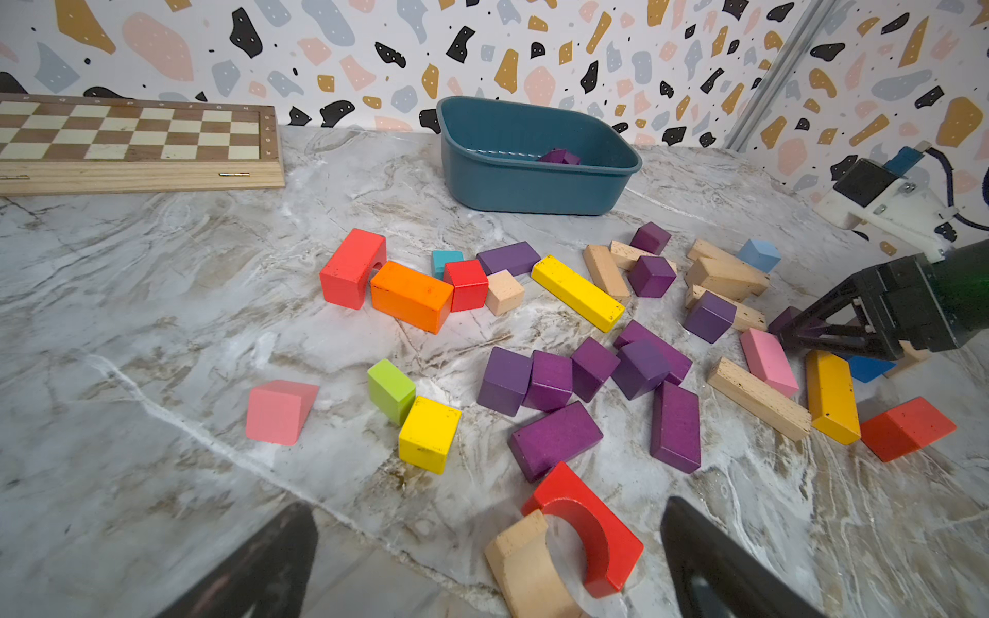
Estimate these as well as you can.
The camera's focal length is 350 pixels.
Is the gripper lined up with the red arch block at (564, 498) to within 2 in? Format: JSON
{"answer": false}
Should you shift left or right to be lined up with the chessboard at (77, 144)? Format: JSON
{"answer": "left"}
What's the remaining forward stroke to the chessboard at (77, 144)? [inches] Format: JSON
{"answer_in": 10.1}
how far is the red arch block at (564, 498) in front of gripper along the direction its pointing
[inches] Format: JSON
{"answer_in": 2.5}
